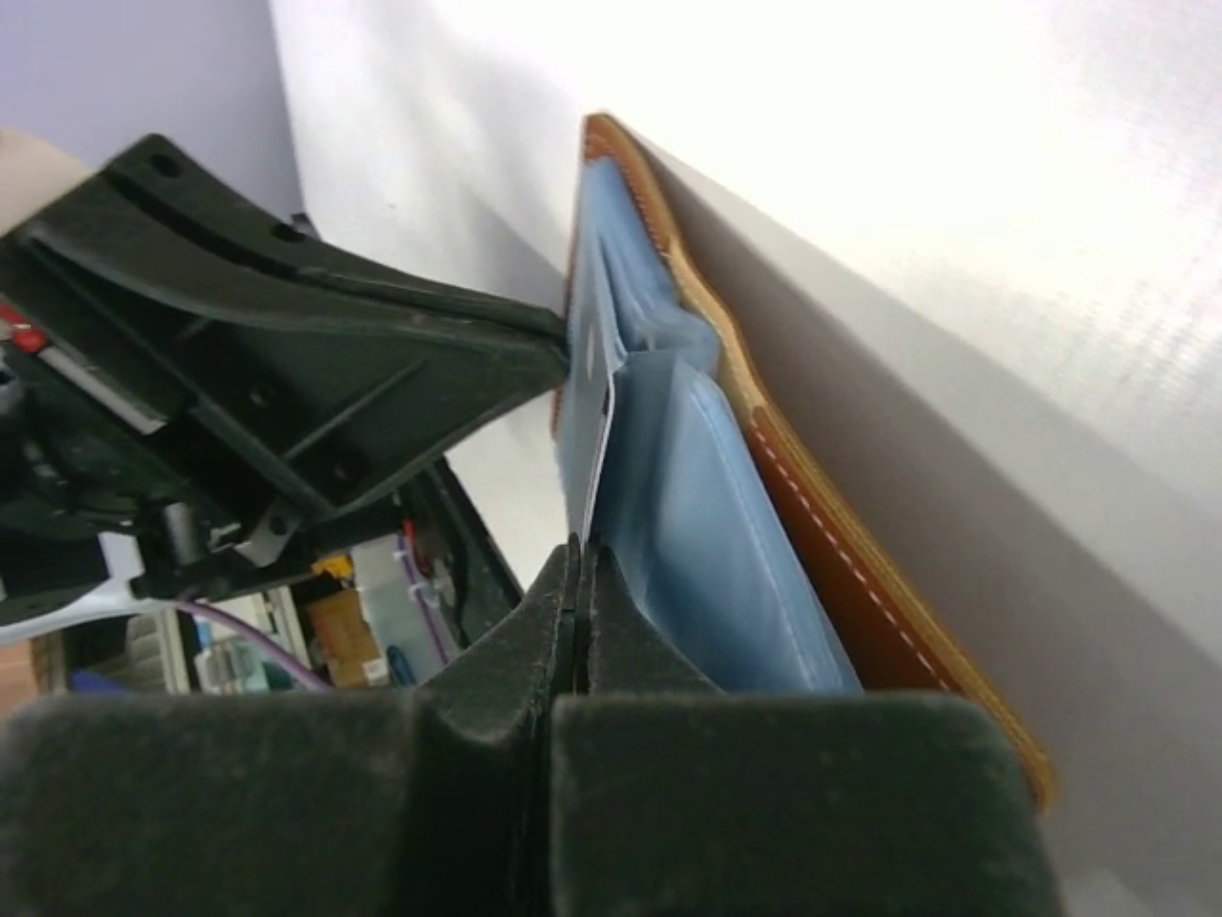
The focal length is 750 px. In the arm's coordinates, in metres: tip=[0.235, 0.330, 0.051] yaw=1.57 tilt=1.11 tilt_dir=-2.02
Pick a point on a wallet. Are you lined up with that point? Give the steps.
Wallet: at (902, 648)
Where the gripper would land if it went straight down: (737, 513)
Error right in the image ≈ 0.067 m
Error up in the image ≈ 0.023 m (as if seen from straight overhead; perspective puts the point's pixel below the landing spot)
Image right, in the arm's axes = (cos(yaw), sin(yaw)) = (cos(1.57), sin(1.57)) = (0.001, 1.000)
Image up, in the arm's axes = (-sin(yaw), cos(yaw)) = (-1.000, 0.001)
Move = error right · image right + error up · image up = 0.067 · (0.001, 1.000) + 0.023 · (-1.000, 0.001) = (-0.023, 0.067) m
Goal = tip + move = (0.235, 0.330) + (-0.023, 0.067) = (0.212, 0.397) m
Distance to move = √((-0.023)² + 0.067²) = 0.071 m
Lined up (within 0.02 m)? 0.071 ≥ 0.02, so no
